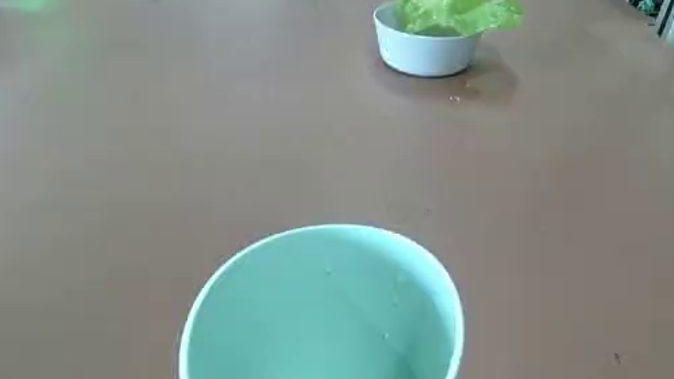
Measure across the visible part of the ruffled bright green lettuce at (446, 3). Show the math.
Real span ≈ 13.3 cm
Endpoints: (396, 3), (518, 3)
Span in the image = 518 − 396 = 122 px
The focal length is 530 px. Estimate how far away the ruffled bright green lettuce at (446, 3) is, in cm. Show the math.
Depth = focal length × real span / span in the image = 530 × 13.3 / 122 = 57.8 cm
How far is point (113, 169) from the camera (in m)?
0.403
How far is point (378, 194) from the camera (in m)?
0.393
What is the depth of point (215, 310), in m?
0.135
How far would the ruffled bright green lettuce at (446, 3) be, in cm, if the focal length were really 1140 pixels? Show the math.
Depth = focal length × real span / span in the image = 1140 × 13.3 / 122 = 124.3 cm
